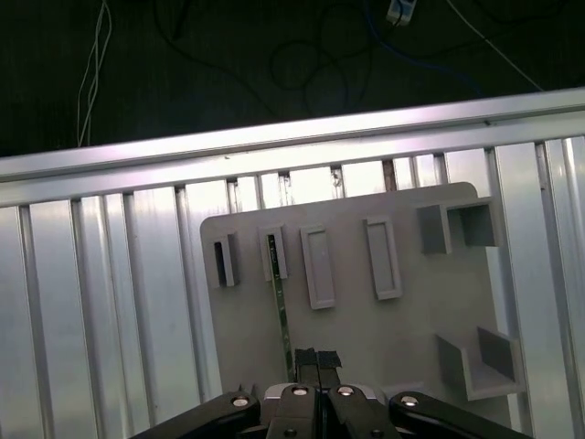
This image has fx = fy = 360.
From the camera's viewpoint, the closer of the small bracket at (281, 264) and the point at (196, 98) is the small bracket at (281, 264).
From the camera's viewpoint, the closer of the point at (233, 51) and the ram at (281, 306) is the ram at (281, 306).
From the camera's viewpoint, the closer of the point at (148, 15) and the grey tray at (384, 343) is the grey tray at (384, 343).
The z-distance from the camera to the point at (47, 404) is 269mm.
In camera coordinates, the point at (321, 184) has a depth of 275mm.
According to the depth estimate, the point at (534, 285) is 274mm from the camera.
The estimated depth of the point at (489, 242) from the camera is 237mm.
